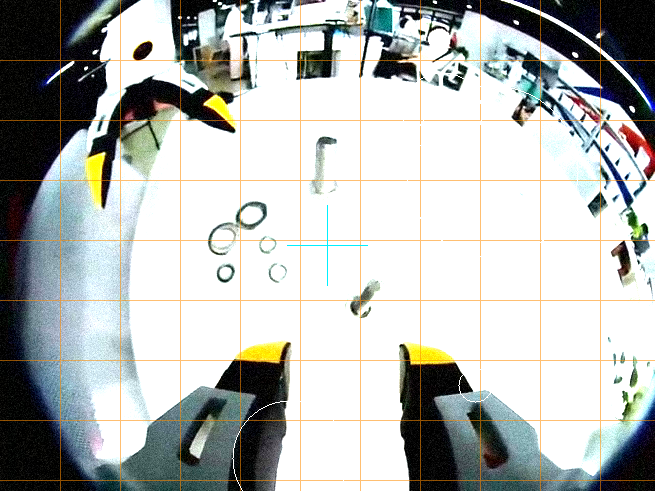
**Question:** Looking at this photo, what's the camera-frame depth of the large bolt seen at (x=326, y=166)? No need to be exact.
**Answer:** 182 mm

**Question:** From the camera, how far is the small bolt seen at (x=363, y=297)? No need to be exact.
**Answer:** 131 mm

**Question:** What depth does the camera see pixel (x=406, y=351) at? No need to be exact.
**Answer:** 89 mm

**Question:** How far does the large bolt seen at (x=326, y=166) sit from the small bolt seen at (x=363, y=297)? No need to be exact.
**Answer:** 118 mm

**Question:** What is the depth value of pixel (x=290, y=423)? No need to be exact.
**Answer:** 118 mm

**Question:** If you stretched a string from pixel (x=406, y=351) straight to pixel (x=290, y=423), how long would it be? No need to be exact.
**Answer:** 108 mm

